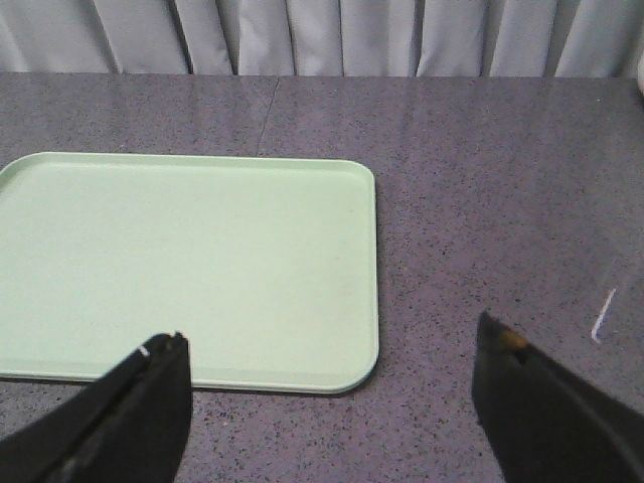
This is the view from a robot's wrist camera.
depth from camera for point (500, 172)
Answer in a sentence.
The camera is 511 mm from point (500, 172).
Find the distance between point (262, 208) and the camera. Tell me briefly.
Close to 467 mm.
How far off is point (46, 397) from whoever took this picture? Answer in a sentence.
It's 327 mm away.
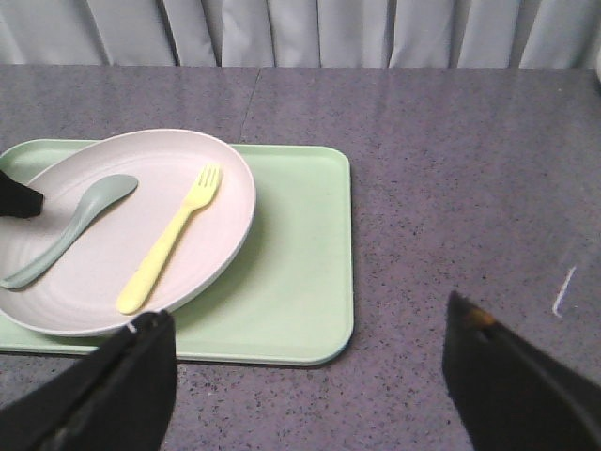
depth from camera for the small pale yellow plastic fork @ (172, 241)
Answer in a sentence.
The camera is 411 mm from the small pale yellow plastic fork @ (172, 241).
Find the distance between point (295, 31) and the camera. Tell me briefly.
Close to 680 mm.
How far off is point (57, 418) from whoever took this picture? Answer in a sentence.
It's 70 mm away.
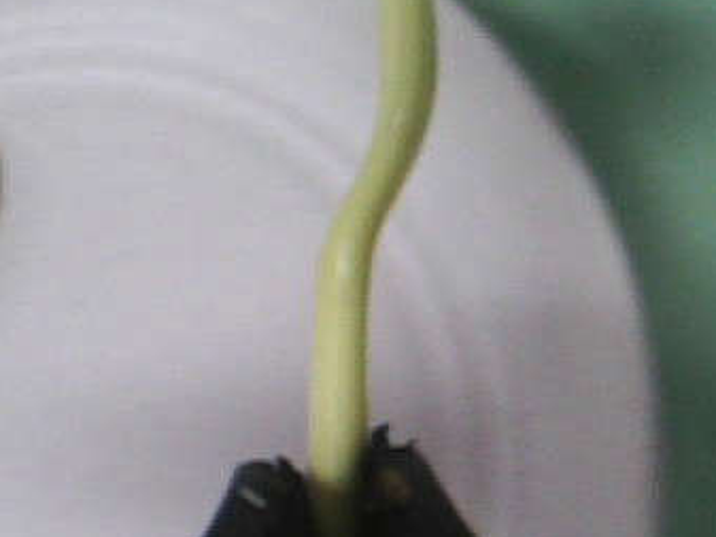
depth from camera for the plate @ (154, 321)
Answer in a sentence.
The camera is 210 mm from the plate @ (154, 321).
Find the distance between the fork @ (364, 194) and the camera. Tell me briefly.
Close to 125 mm.
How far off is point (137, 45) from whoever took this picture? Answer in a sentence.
It's 211 mm away.
